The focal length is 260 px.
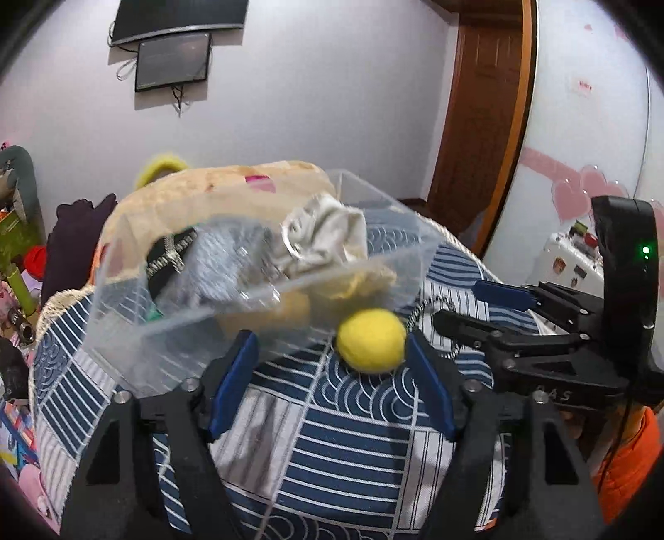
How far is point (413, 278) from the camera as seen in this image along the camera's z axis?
0.202 meters

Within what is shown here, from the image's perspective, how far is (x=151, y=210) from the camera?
196 millimetres

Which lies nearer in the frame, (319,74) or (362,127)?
(319,74)

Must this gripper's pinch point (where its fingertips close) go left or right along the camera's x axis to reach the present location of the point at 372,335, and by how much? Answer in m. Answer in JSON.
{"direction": "right", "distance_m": 0.025}

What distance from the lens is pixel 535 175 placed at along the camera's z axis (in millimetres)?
882

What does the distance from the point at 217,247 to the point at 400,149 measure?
2.104 metres

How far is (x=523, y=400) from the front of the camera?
62 mm

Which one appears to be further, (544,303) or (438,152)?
(438,152)

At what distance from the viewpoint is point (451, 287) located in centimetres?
24.3

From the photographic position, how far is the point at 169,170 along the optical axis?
3.640ft

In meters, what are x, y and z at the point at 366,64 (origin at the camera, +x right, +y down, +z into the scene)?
(0.228, -1.374, 1.300)

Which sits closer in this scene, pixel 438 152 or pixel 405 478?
pixel 405 478

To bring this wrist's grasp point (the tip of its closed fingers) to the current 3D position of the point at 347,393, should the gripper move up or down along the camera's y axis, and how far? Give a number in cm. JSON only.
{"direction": "down", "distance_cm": 4.9}

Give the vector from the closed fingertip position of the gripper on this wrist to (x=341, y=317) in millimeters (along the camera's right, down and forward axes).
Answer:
(6, 0, 51)

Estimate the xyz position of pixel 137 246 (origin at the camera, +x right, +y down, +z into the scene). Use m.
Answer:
(-0.198, -0.023, 0.202)

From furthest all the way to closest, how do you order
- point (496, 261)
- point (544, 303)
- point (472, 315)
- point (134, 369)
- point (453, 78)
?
1. point (453, 78)
2. point (496, 261)
3. point (472, 315)
4. point (544, 303)
5. point (134, 369)

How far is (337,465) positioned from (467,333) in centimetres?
11.0

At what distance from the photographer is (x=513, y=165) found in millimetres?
964

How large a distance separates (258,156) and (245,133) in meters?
0.168

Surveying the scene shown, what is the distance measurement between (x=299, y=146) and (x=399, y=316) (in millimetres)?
1524

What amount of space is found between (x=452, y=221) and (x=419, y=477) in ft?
7.472

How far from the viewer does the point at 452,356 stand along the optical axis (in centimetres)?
18.0

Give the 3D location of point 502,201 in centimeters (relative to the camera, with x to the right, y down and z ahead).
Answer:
(88.4, -35.3, 108.5)

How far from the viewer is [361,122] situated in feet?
5.182

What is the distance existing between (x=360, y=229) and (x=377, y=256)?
0.139ft

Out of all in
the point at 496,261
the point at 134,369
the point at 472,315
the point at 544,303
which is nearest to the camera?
the point at 134,369

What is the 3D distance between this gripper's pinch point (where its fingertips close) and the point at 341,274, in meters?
0.035
